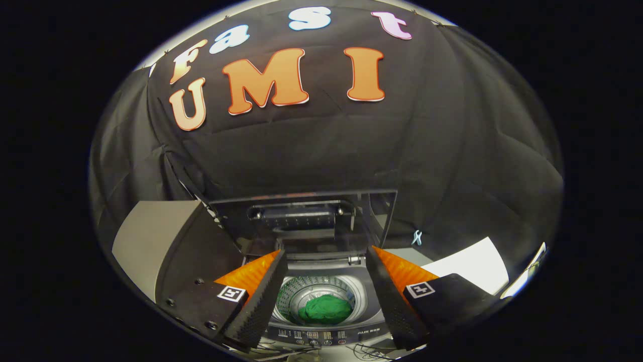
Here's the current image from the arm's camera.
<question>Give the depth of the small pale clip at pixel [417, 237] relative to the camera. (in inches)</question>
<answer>~39.9 in.</answer>
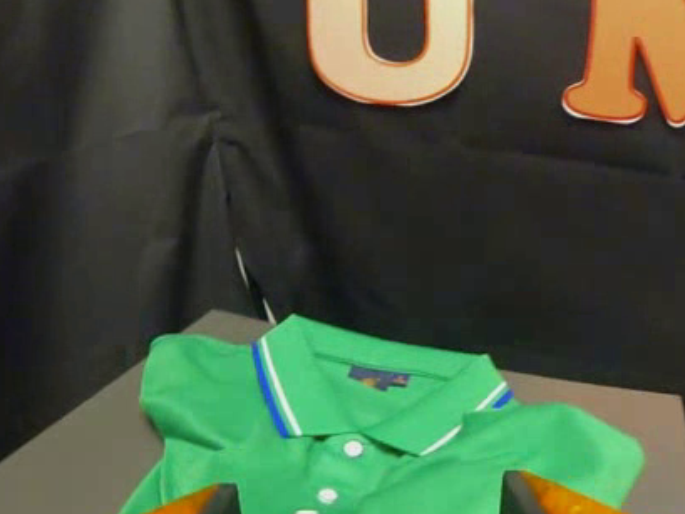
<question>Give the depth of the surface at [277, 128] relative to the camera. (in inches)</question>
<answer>~41.2 in.</answer>
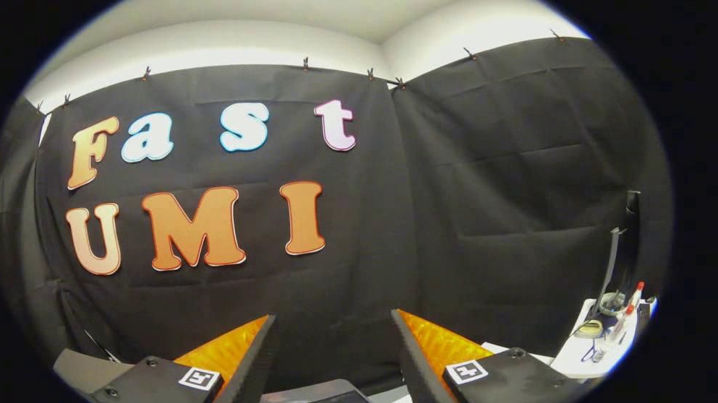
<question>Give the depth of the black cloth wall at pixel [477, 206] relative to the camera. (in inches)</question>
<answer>~36.0 in.</answer>
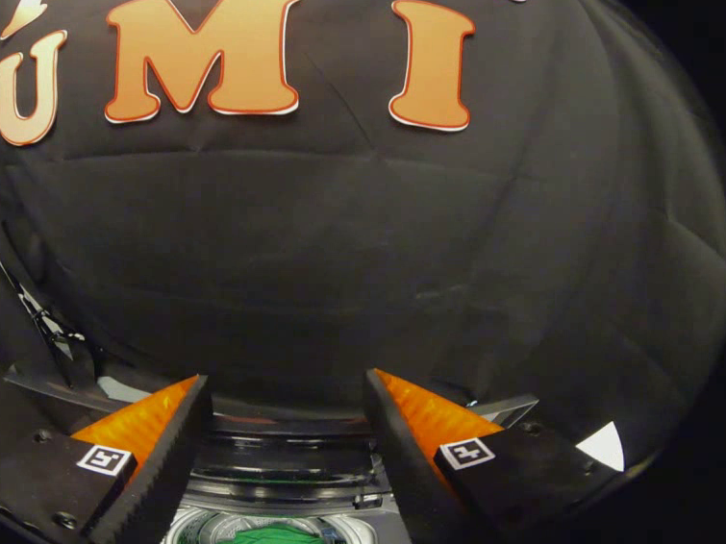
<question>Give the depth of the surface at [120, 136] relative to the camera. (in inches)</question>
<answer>~16.8 in.</answer>
